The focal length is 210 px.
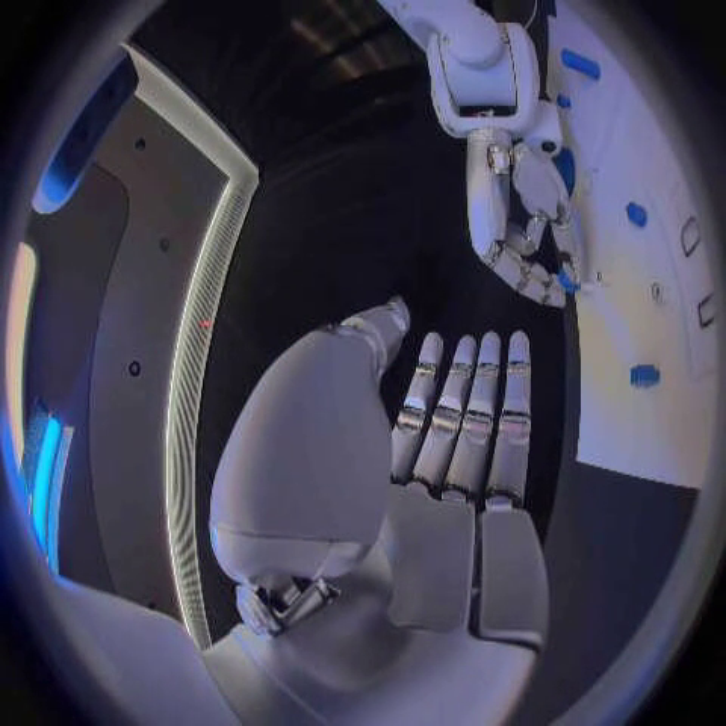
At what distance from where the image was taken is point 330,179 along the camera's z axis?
0.91 m

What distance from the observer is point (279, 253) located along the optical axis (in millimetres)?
945

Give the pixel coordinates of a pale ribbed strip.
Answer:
(206, 316)

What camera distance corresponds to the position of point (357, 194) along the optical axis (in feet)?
2.61

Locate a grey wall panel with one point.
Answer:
(136,301)

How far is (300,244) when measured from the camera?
884 millimetres

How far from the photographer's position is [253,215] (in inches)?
47.28

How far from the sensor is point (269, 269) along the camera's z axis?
3.113ft

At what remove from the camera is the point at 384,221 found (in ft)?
2.31

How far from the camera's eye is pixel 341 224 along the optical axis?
2.604 ft
